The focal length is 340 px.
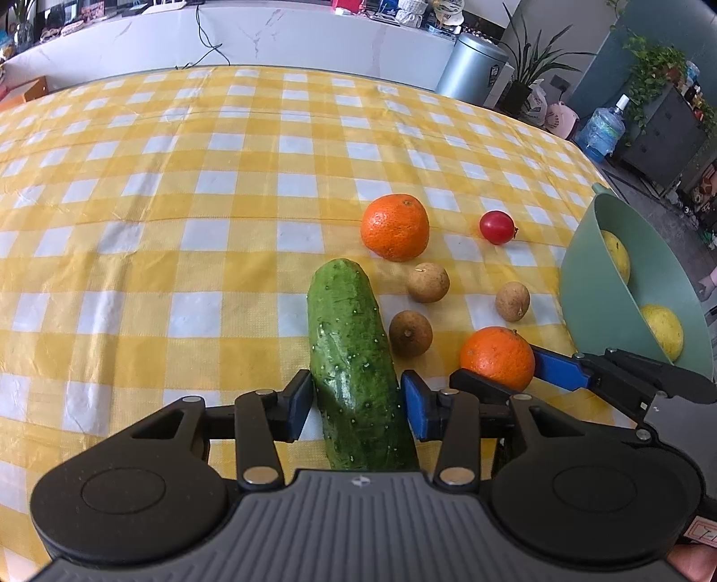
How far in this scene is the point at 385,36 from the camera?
1.196 metres

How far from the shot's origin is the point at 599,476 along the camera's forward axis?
49 mm

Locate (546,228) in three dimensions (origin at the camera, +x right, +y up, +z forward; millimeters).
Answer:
(195, 73, 306)

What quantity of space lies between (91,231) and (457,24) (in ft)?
6.207

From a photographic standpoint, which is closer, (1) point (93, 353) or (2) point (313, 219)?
(1) point (93, 353)

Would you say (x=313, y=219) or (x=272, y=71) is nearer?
(x=313, y=219)

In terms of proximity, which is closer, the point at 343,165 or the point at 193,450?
the point at 193,450

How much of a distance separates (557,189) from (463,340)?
310 mm

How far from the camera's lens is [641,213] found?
1662mm

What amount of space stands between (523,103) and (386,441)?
2.137 metres

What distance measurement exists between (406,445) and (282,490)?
0.084 meters

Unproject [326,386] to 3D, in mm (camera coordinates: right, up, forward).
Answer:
(-14, -37, 138)

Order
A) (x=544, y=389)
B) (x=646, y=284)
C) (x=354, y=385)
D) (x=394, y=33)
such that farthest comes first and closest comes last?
(x=394, y=33) → (x=646, y=284) → (x=544, y=389) → (x=354, y=385)

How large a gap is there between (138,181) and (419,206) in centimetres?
21.3

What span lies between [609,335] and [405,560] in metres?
0.214

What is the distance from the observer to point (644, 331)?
0.148m

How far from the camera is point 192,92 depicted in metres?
0.290

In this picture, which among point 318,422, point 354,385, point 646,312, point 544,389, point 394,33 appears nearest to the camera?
point 354,385

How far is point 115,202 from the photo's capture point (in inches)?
7.56

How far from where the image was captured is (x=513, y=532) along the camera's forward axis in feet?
0.139

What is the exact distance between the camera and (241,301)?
0.181 meters

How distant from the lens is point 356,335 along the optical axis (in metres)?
0.144

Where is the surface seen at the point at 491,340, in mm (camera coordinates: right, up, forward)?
(72, -23, 172)
